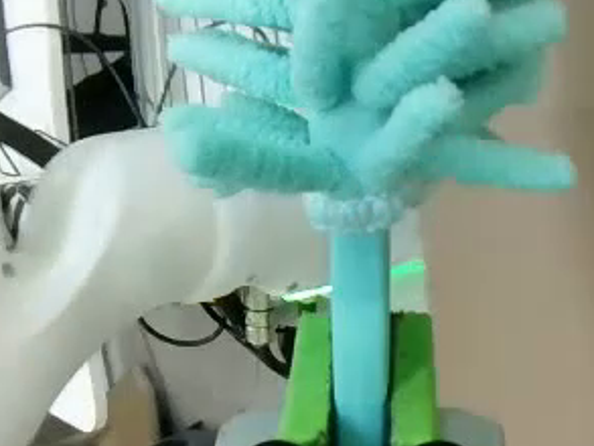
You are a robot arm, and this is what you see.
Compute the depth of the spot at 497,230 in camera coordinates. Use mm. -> 320mm
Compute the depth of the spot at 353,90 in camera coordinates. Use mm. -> 102mm
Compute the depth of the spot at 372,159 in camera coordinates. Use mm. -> 103mm
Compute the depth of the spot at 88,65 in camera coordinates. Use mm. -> 791mm
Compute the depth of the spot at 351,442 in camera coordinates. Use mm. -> 122mm
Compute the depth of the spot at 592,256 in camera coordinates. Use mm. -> 283mm
